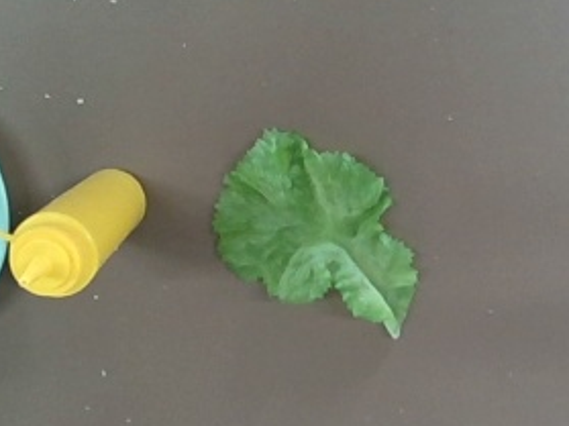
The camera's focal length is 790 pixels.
Suppose the yellow squeeze bottle seen at (78, 233) and the green lettuce leaf switched positions. On which side of the green lettuce leaf would the yellow squeeze bottle seen at (78, 233) then be, left or right?
Answer:
Right
Suppose the yellow squeeze bottle seen at (78, 233) is moved to where the green lettuce leaf now sits. Which way does it go in the image, right or left?
Answer:
Right
